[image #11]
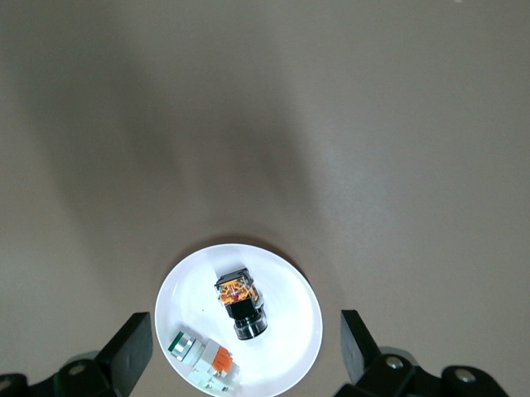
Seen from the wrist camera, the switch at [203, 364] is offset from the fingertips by 5.6 cm to the left.
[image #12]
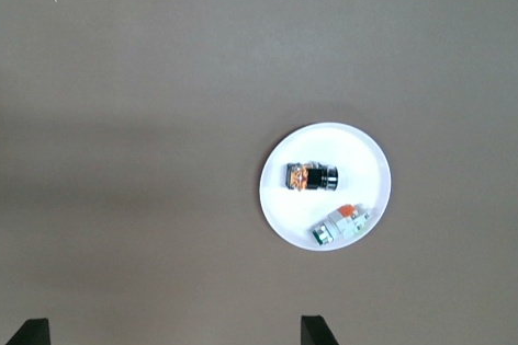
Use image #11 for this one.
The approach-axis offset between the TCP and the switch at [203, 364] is 16.2 cm.
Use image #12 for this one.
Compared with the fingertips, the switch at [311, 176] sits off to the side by 16.1 cm to the right.
